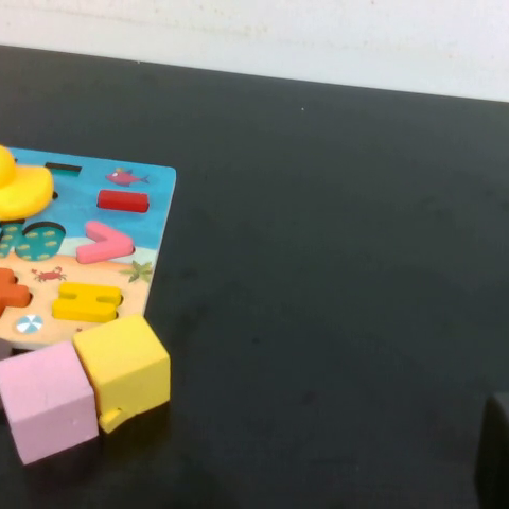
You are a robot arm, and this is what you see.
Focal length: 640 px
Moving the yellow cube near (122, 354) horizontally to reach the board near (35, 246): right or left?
left
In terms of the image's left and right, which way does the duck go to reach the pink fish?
right
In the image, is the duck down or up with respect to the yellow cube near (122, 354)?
up
